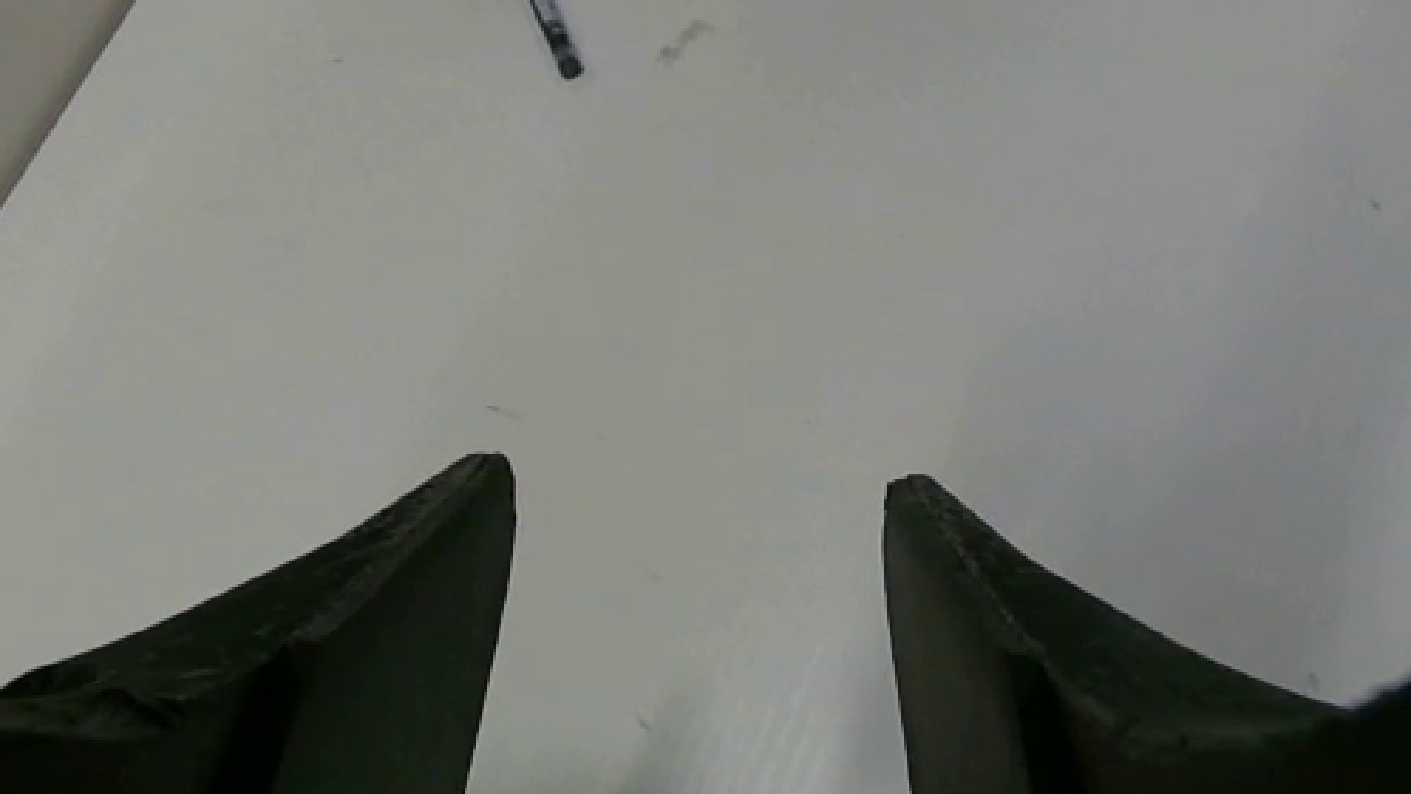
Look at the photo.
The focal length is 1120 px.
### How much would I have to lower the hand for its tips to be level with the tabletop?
241 mm

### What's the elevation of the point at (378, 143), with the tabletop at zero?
0 mm

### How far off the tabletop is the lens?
381 mm

